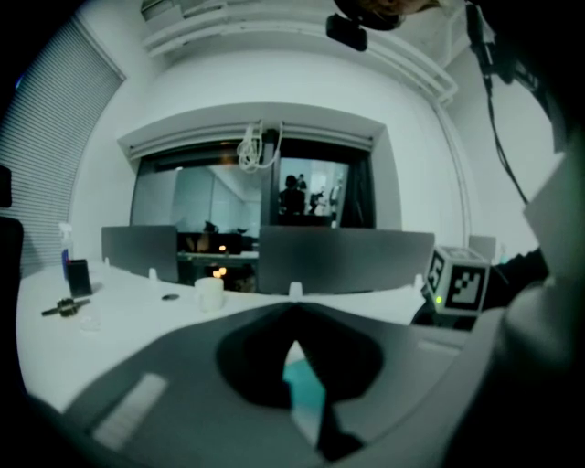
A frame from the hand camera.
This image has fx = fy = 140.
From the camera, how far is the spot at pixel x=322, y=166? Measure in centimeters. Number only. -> 110.9
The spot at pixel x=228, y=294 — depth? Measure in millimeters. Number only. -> 444
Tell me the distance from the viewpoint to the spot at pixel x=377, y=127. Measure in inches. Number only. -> 29.1
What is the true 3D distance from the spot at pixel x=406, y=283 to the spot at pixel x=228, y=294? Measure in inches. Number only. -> 28.4
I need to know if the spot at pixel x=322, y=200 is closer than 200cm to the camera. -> yep
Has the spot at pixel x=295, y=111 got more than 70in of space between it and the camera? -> nope
